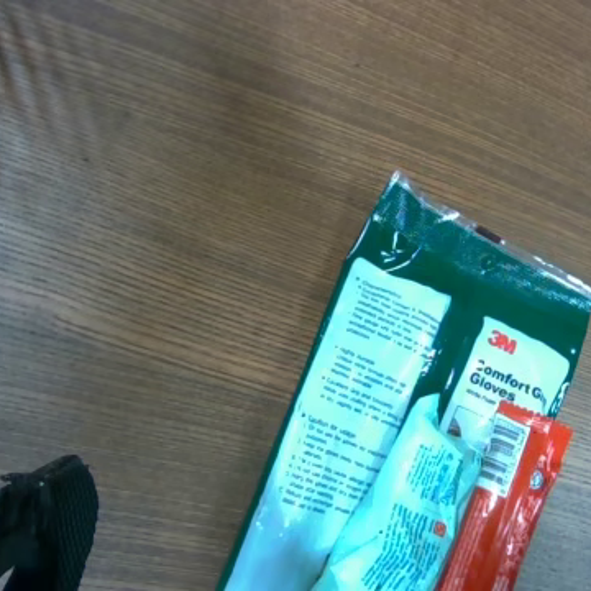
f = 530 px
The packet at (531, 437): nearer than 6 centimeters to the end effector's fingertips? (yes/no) No.
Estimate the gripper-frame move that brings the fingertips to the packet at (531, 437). Right: 7.0 centimeters, down: 8.7 centimeters, forward: 11.3 centimeters.
